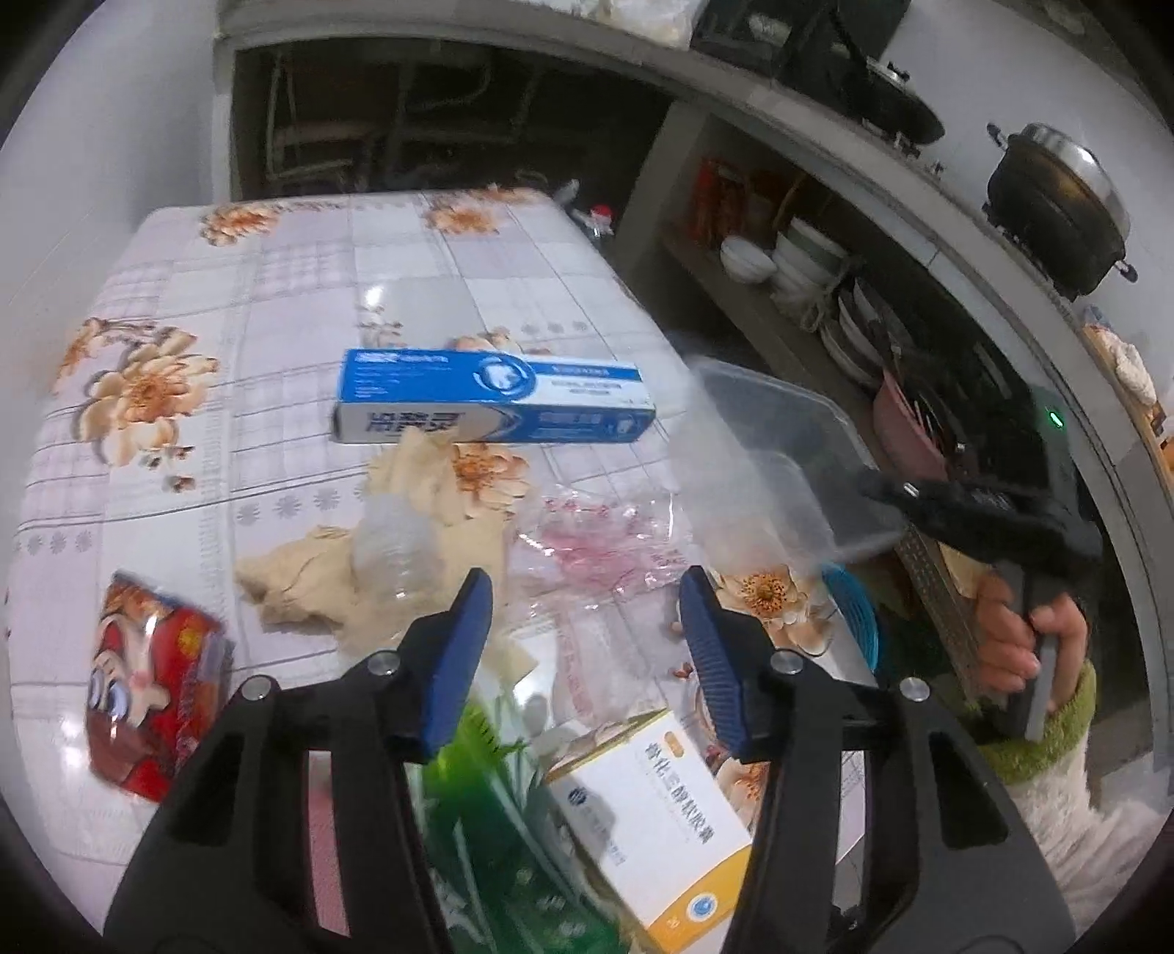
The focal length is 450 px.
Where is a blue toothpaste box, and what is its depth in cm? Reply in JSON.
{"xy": [492, 401], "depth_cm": 25.3}
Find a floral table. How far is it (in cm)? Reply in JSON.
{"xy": [257, 294], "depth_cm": 28.3}
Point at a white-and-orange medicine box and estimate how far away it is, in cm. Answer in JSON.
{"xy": [654, 815], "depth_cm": 15.1}
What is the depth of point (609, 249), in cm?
98.7
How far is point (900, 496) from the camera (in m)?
0.220
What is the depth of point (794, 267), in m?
0.809
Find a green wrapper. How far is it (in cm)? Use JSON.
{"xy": [500, 830], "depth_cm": 11.0}
